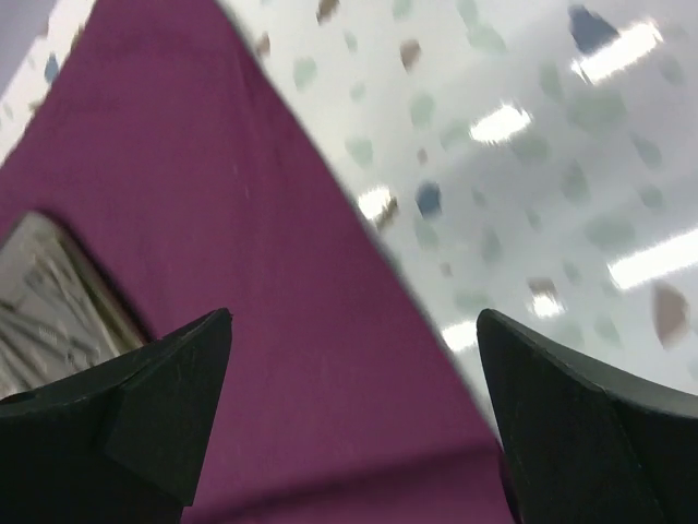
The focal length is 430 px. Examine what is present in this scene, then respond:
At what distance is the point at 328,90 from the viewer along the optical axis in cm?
20.5

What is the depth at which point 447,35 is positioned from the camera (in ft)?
0.585

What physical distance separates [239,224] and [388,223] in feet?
0.296

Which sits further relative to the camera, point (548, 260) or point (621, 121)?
point (548, 260)

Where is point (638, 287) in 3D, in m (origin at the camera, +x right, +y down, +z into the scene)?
(0.119, 0.008, 0.181)

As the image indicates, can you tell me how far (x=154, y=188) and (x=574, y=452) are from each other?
0.261 meters

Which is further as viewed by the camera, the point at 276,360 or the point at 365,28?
the point at 276,360

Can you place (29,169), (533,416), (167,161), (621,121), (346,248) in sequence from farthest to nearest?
(29,169) > (167,161) > (346,248) > (621,121) > (533,416)

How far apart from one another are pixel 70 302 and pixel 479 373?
31.4 centimetres

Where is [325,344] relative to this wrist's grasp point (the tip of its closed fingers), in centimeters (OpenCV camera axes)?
(-1.7, 2.6, 10.3)

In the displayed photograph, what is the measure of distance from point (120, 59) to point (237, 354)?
0.622 ft

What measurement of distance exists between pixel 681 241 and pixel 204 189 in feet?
0.772

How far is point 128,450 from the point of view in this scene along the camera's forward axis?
0.271 feet

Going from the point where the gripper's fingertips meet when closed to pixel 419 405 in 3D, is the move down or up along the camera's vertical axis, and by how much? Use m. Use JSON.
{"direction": "down", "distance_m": 0.059}

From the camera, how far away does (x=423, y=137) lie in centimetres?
19.5

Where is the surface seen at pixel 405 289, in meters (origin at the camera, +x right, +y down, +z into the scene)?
(0.024, 0.011, 0.221)

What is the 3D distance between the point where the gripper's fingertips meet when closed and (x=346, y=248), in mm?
82

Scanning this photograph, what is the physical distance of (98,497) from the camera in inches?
2.89

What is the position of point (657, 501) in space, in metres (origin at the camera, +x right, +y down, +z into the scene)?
(0.045, 0.035, 0.064)

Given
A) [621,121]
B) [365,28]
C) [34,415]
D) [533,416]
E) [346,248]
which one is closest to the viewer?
[34,415]

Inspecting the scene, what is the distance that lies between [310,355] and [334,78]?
15.4cm

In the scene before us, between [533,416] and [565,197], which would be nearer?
[533,416]

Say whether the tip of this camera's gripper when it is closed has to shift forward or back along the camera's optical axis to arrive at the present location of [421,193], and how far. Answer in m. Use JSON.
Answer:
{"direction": "forward", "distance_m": 0.055}

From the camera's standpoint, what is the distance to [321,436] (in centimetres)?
27.7

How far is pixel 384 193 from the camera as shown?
21.1 centimetres

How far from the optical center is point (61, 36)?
25.7 cm

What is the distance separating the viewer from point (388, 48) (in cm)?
18.9
